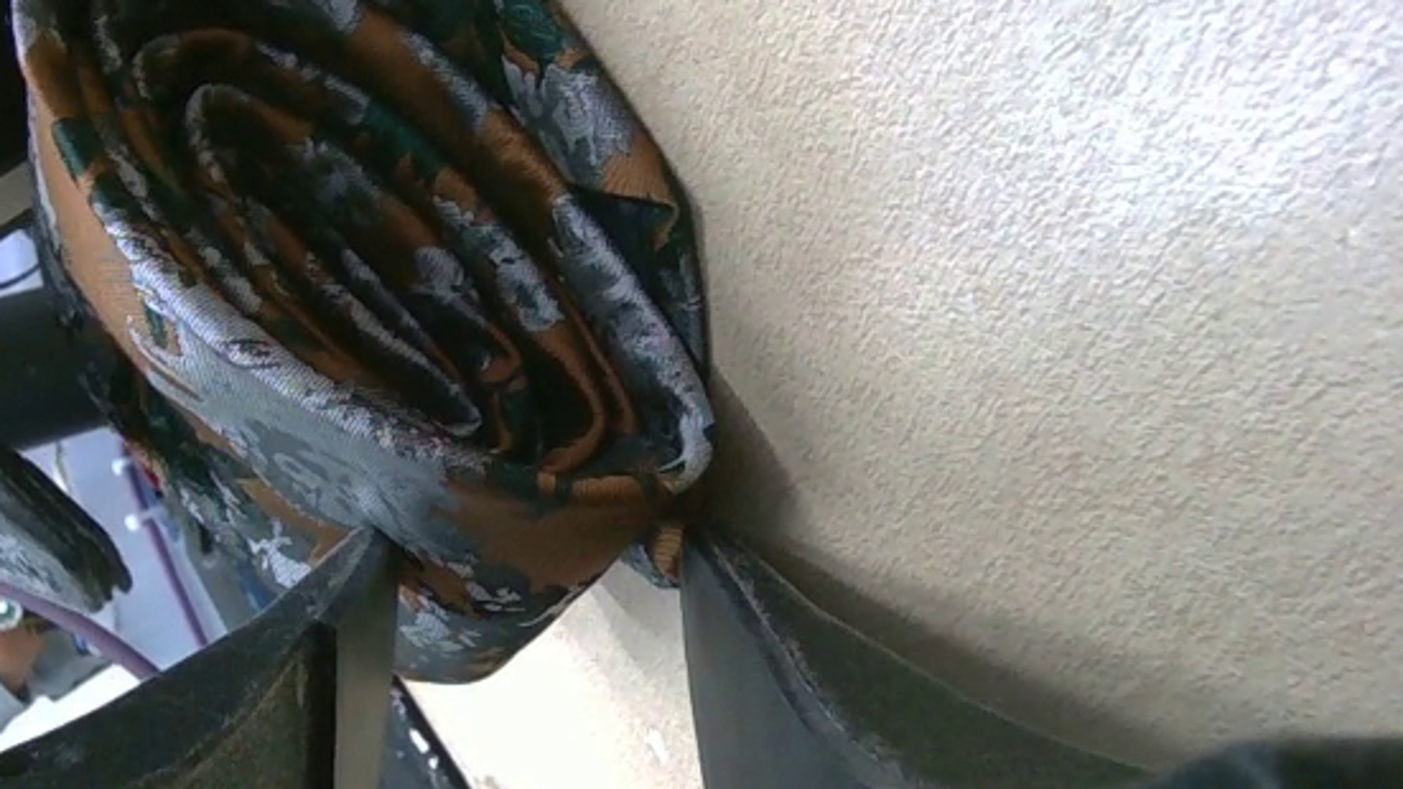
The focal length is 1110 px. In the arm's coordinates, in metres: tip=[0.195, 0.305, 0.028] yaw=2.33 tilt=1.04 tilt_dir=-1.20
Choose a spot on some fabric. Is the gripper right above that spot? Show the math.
Fabric: at (370, 235)
Spot straight below the gripper: (540, 543)
Error right in the picture ≈ -0.024 m
Error up in the picture ≈ 0.038 m
Picture right, in the arm's axes = (cos(yaw), sin(yaw)) = (cos(2.33), sin(2.33)) = (-0.688, 0.725)
Picture up, in the arm's axes = (-sin(yaw), cos(yaw)) = (-0.725, -0.688)
Move = error right × picture right + error up × picture up = -0.024 × (-0.688, 0.725) + 0.038 × (-0.725, -0.688) = (-0.011, -0.044) m
Goal = tip + move = (0.195, 0.305) + (-0.011, -0.044) = (0.184, 0.261) m
Length of the move = √((-0.011)² + (-0.044)²) = 0.045 m
Lined up (within 0.02 m)? 0.045 ≥ 0.02, so no
